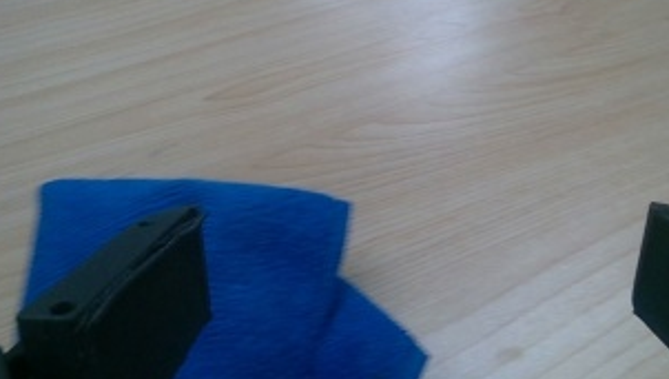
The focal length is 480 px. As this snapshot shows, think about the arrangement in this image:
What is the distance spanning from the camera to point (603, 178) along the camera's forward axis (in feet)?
0.680

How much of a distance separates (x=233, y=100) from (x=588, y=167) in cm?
17.5

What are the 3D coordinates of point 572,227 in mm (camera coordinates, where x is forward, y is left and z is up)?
(193, -99, -16)

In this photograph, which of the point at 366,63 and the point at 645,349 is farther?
the point at 366,63

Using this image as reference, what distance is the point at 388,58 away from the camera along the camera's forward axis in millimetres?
267

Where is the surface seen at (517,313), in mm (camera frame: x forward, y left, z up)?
(172, -67, -46)

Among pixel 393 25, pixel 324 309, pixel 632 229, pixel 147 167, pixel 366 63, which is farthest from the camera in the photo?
pixel 393 25

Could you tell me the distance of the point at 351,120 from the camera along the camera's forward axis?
0.238 meters

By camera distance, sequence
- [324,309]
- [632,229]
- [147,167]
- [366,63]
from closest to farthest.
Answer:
1. [324,309]
2. [632,229]
3. [147,167]
4. [366,63]

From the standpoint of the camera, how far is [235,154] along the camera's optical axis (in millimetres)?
228

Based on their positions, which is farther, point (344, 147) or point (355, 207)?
point (344, 147)

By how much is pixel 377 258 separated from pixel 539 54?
16.1cm

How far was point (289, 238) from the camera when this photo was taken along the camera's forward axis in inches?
6.06

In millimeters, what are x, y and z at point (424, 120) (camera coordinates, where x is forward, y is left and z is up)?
(235, -44, 34)

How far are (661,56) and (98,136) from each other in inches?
11.89

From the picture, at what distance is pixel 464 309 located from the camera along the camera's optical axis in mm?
174

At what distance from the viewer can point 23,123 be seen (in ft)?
0.816

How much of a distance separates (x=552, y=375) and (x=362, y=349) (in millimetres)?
69

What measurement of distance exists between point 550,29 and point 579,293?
6.78 inches

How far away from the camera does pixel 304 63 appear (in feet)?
0.878

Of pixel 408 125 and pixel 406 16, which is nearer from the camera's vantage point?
pixel 408 125

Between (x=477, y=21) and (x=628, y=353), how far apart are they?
204mm

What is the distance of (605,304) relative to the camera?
0.171 metres
